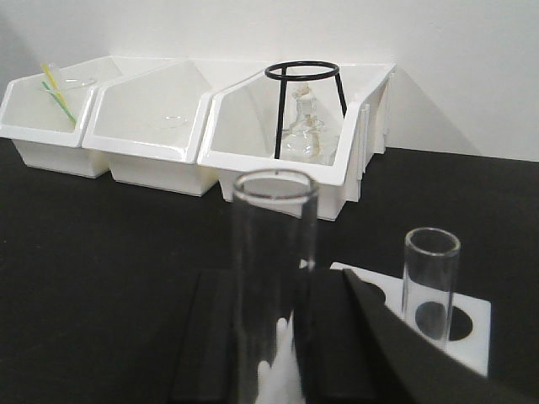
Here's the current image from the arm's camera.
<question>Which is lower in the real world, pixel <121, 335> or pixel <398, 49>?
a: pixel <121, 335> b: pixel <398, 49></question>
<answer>a: pixel <121, 335></answer>
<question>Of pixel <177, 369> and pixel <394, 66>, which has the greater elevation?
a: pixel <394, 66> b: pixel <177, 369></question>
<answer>b: pixel <177, 369></answer>
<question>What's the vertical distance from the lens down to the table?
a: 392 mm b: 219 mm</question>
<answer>b: 219 mm</answer>
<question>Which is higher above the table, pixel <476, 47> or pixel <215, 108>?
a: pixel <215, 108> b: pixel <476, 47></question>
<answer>b: pixel <476, 47></answer>
